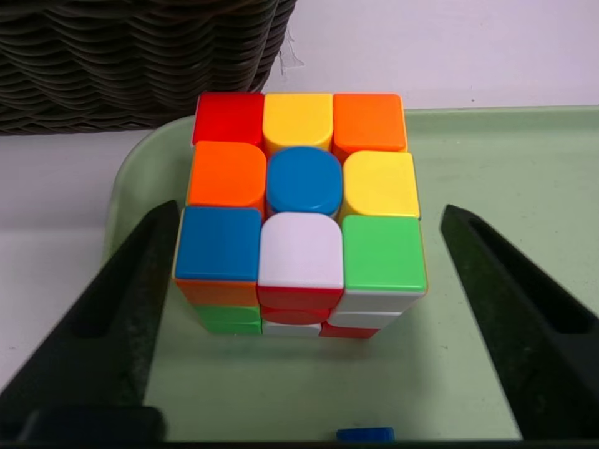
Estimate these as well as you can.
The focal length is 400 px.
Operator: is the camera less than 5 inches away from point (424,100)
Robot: No
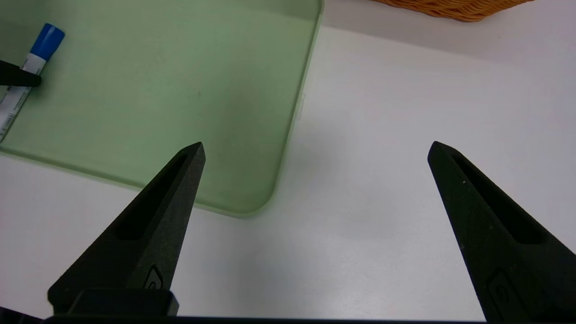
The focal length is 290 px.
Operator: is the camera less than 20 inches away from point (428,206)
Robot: Yes
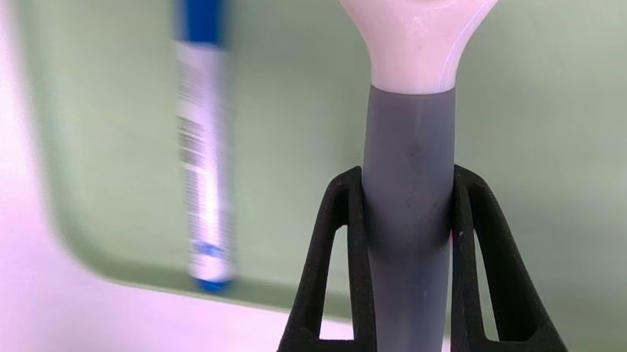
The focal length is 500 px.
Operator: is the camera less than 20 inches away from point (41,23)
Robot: Yes
